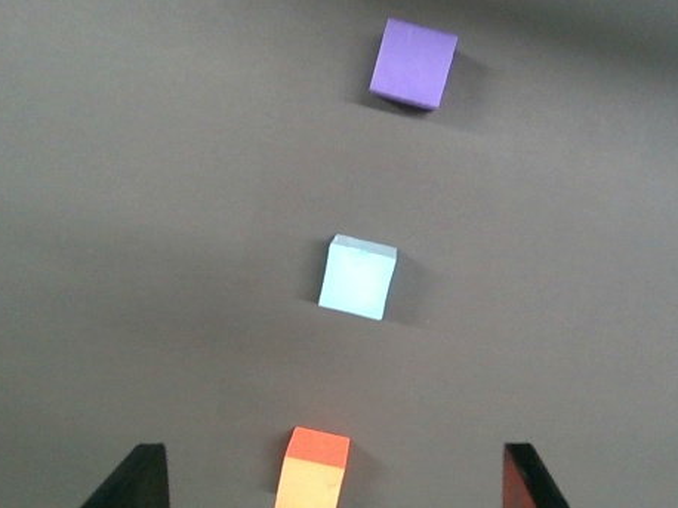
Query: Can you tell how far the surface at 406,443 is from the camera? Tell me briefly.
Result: Close to 60.5cm.
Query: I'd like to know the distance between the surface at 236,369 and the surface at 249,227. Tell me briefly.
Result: About 15.2cm apart.
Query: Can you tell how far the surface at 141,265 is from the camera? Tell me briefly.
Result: Maybe 59.6cm.
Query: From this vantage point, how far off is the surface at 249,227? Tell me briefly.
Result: Close to 57.8cm.
